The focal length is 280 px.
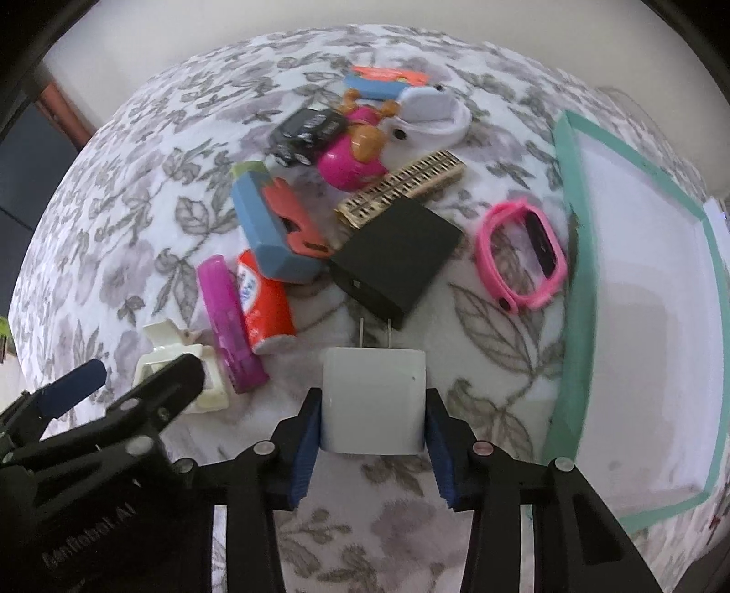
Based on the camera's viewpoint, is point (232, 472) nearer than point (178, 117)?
Yes

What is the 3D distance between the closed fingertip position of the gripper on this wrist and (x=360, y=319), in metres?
0.04

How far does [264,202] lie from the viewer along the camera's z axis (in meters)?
0.12

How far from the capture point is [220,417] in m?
0.13

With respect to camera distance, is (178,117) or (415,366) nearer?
(415,366)

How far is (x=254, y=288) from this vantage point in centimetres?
12.3

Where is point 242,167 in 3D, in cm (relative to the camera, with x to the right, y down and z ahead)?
(-7.9, -9.4, 14.0)

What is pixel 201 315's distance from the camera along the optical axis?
14.4 cm

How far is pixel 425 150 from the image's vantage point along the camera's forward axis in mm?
165

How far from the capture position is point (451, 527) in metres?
0.11

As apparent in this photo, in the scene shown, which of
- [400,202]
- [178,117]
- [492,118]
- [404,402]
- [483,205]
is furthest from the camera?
[178,117]

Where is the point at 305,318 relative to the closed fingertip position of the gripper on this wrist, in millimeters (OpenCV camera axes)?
(-34, -38, 11)

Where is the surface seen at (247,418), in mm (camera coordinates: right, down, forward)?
(-64, 51, 129)

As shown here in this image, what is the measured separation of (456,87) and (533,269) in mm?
195

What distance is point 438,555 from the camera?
0.10m

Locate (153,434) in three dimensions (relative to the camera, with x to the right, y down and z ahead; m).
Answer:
(-0.063, 0.033, 0.058)

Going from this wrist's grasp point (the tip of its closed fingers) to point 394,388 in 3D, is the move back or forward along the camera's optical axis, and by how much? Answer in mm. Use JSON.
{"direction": "back", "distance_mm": 28}

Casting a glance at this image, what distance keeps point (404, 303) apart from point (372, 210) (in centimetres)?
6.0

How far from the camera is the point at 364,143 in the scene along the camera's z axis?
0.409 ft

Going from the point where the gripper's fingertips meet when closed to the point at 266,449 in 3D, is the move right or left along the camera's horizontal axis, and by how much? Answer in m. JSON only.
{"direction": "left", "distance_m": 0.032}

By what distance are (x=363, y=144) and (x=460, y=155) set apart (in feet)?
0.26

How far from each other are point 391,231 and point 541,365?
0.337ft

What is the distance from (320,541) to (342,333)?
0.367ft

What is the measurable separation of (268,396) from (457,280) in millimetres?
114

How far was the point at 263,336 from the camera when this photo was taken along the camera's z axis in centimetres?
11.8

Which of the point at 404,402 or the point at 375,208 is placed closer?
the point at 404,402

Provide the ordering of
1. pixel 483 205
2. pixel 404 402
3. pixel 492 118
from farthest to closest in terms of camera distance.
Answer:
pixel 492 118 → pixel 483 205 → pixel 404 402
